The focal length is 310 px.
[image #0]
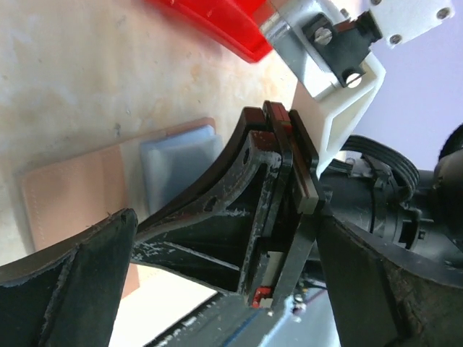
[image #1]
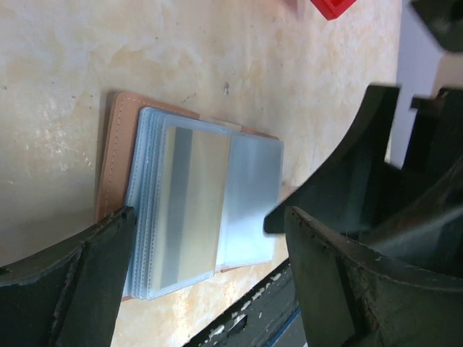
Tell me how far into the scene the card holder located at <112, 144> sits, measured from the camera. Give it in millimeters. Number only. 141
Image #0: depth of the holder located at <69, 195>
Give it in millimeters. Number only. 170
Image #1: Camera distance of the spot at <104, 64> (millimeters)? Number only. 136
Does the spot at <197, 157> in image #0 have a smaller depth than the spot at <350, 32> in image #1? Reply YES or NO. YES
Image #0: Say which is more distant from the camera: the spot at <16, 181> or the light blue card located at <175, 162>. light blue card located at <175, 162>
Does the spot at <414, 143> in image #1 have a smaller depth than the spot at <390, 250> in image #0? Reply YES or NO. NO
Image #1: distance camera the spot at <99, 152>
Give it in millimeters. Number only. 139
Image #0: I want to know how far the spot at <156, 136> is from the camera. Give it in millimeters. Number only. 218
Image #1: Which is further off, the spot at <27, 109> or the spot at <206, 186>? spot at <206, 186>
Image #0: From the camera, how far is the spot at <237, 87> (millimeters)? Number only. 293
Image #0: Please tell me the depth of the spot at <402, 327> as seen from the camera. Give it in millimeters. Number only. 76
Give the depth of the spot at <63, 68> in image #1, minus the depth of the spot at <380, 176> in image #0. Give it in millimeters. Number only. -39
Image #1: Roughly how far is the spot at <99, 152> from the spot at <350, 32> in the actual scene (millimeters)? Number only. 376
